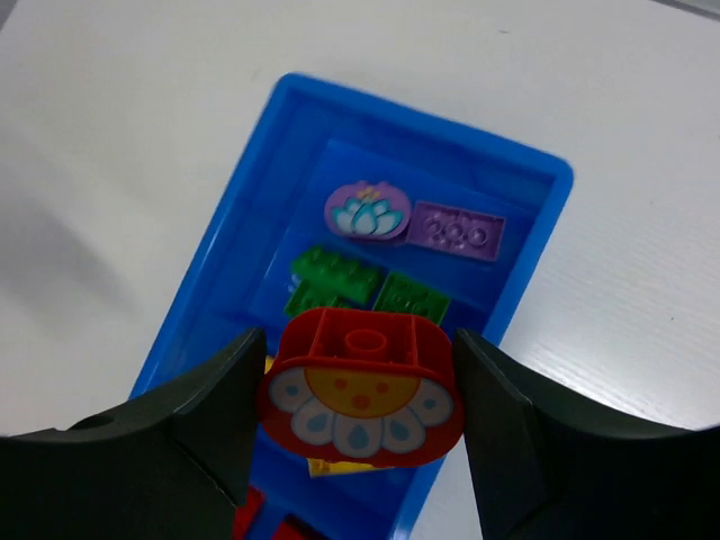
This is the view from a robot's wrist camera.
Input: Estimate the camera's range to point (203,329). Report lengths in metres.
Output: about 0.319 metres
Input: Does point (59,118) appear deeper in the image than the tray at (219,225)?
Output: yes
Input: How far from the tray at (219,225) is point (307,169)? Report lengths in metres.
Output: about 0.096 metres
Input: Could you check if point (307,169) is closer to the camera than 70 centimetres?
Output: yes
